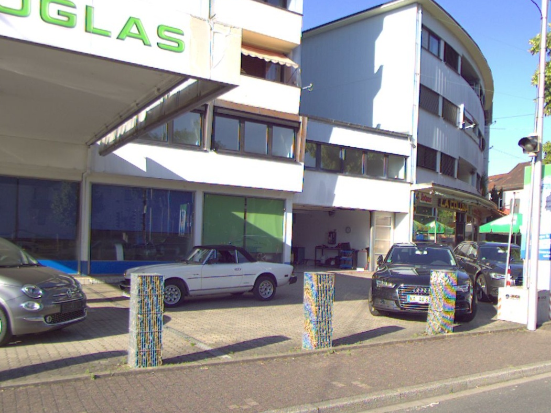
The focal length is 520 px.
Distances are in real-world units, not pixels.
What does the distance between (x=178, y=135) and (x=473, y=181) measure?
71.9 feet

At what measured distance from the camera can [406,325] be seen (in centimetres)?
858

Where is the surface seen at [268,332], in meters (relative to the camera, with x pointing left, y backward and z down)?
(0.11, -7.73, 1.84)

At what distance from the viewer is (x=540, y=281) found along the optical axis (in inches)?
405

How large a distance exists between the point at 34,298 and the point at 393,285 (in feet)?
18.6

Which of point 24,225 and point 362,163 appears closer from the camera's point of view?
point 24,225

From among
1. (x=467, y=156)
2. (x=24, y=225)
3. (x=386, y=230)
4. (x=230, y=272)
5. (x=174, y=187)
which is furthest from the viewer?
(x=467, y=156)

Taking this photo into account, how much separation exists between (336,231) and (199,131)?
417 inches

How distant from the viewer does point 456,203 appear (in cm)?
2752

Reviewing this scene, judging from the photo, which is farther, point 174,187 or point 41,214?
point 174,187

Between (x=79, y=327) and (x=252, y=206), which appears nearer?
(x=79, y=327)

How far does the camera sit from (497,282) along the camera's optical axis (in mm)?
11990

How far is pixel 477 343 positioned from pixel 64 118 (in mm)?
10276

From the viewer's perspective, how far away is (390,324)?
845cm

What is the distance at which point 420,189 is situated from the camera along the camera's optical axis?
941 inches

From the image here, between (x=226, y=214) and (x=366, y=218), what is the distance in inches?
333

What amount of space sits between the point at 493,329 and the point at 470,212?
2449 centimetres

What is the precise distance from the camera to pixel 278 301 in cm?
1129

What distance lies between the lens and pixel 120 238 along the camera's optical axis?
1735 centimetres

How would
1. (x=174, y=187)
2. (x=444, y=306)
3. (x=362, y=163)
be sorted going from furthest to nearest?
(x=362, y=163), (x=174, y=187), (x=444, y=306)

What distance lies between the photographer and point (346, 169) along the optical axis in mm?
21686

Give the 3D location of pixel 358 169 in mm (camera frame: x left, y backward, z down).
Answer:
(-4071, -25257, -1736)

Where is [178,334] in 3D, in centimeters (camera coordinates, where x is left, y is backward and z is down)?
(143, -758, 181)
